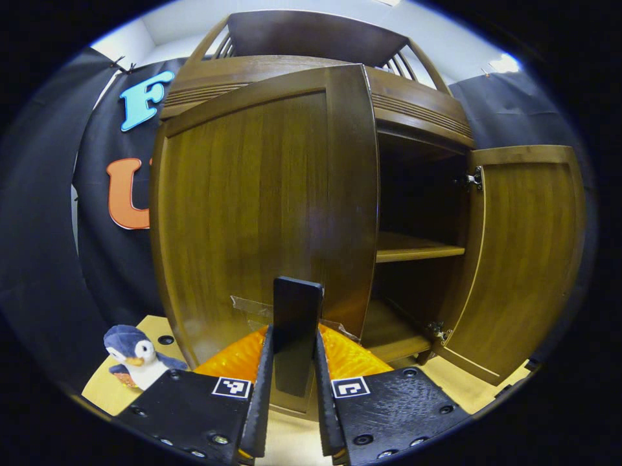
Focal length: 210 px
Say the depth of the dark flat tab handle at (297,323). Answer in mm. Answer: Roughly 117 mm.
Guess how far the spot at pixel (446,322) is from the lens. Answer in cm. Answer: Somewhere near 34.1 cm.
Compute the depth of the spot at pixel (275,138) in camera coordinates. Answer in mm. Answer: 152 mm from the camera.
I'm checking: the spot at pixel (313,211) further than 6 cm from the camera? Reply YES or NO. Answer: YES
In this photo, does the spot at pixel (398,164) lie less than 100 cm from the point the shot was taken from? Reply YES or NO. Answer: YES
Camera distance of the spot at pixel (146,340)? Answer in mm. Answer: 232 mm from the camera.
